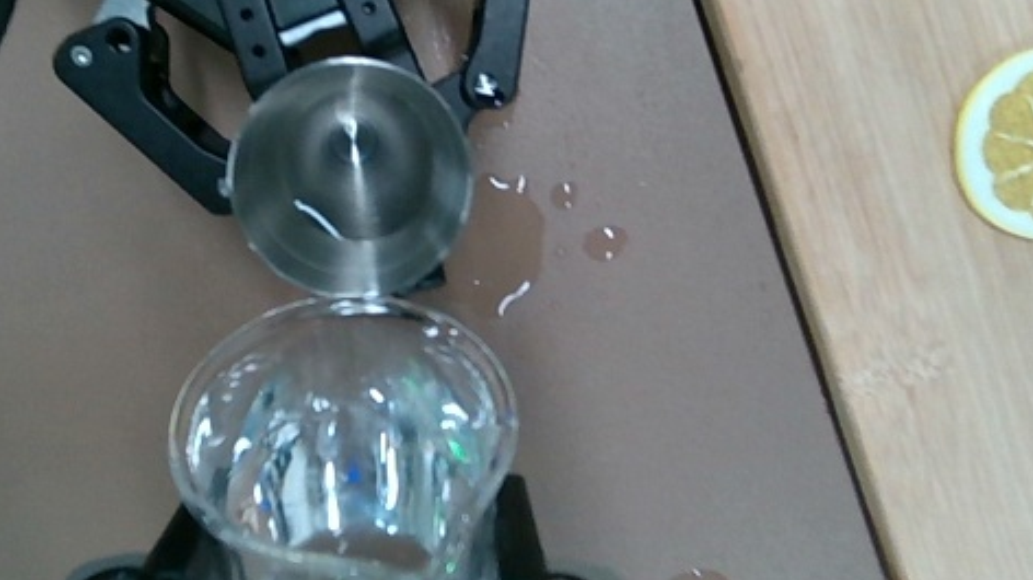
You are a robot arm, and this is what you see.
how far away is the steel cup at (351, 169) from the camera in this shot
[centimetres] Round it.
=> approx. 16 centimetres
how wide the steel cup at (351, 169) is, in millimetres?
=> approx. 47 millimetres
